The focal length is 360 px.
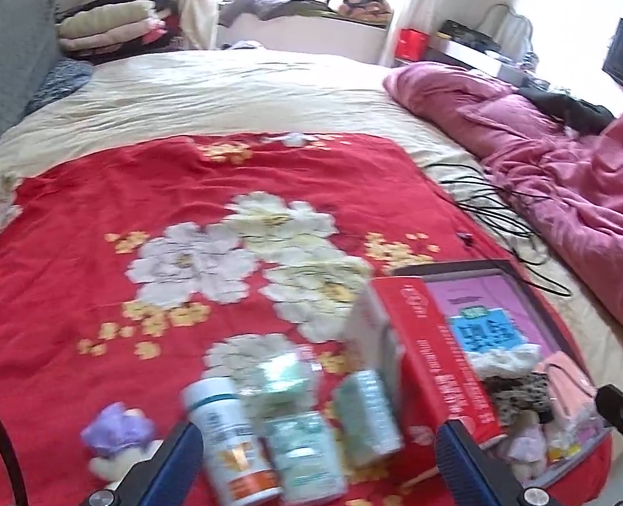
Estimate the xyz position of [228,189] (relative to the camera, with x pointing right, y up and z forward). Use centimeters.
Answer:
(-13.0, 10.4, 55.4)

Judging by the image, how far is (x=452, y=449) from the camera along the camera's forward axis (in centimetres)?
9.3

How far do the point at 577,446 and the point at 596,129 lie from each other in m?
0.953

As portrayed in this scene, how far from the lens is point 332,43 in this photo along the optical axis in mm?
2663

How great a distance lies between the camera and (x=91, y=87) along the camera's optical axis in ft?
3.353

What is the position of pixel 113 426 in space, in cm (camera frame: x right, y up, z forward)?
(-16.2, -12.9, 22.7)

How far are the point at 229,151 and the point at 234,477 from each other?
562 millimetres

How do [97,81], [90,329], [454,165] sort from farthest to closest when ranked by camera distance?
[97,81] → [454,165] → [90,329]

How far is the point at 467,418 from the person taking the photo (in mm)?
234

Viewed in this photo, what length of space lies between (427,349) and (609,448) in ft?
1.165

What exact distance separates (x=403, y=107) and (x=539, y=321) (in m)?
0.916

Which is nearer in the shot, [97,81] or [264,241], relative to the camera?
[264,241]

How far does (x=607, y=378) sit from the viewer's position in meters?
0.395

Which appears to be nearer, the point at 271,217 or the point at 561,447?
the point at 561,447

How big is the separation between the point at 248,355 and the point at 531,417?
0.301 meters

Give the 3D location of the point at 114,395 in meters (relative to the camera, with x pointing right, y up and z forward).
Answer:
(-0.189, -0.124, 0.280)

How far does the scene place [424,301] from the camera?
1.058ft

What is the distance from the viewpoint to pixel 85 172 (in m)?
0.535

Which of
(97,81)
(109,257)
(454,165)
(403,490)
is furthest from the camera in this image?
(97,81)

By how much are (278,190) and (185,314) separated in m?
0.278

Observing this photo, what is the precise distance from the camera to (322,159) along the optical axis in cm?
66.5

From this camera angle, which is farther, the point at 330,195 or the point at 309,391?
the point at 330,195

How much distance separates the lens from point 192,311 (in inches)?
14.54
